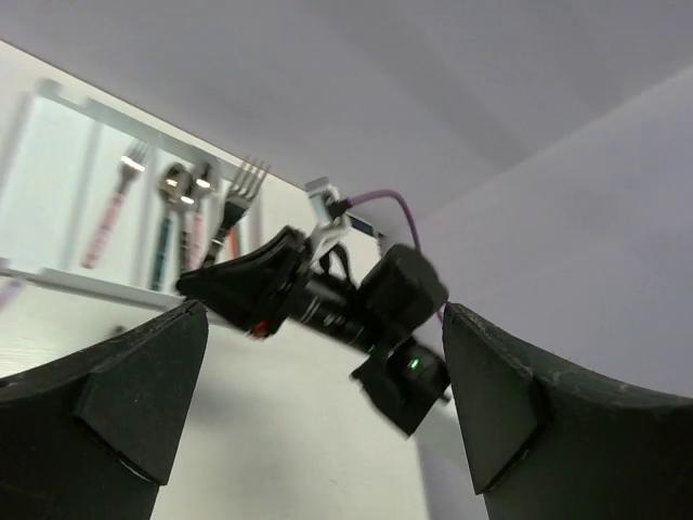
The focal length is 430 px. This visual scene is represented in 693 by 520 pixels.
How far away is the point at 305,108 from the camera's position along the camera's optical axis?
2.347ft

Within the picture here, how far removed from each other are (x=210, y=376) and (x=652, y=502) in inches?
22.79

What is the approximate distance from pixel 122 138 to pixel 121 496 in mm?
640

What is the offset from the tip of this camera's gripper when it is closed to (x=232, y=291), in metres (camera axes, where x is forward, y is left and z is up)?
(0.247, 0.094, -0.009)

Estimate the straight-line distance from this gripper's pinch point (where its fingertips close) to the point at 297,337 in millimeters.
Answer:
584

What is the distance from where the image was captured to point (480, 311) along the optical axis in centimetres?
87.9

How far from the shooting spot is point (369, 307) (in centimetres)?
39.8

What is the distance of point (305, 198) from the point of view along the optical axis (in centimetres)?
89.6

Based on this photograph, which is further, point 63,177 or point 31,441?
point 63,177

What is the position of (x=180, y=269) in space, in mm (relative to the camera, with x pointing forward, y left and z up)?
(598, 223, -7)

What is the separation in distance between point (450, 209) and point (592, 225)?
0.31 metres

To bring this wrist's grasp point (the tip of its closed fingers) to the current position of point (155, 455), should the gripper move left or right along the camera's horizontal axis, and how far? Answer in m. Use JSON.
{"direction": "left", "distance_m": 0.042}

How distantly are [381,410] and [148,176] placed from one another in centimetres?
47.8

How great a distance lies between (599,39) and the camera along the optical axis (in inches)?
25.94

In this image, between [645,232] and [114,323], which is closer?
[114,323]

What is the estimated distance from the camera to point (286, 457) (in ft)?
2.00

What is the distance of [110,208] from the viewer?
56.2 centimetres

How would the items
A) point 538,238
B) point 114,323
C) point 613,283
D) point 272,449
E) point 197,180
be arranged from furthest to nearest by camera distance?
point 538,238 > point 613,283 > point 197,180 > point 272,449 > point 114,323

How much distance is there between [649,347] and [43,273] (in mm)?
847

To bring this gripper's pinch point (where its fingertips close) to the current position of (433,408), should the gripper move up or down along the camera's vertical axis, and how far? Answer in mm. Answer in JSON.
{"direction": "down", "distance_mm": 112}

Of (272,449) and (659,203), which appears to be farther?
(659,203)

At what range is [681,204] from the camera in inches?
26.80

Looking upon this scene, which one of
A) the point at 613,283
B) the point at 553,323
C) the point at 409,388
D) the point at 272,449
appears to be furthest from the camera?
the point at 553,323

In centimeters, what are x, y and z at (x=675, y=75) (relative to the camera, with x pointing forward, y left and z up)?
(73.3, -58.7, 32.9)

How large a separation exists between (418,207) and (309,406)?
0.55m

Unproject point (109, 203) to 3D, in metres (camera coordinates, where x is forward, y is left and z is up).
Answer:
(0.566, 0.306, 0.082)

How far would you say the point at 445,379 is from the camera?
0.40 meters
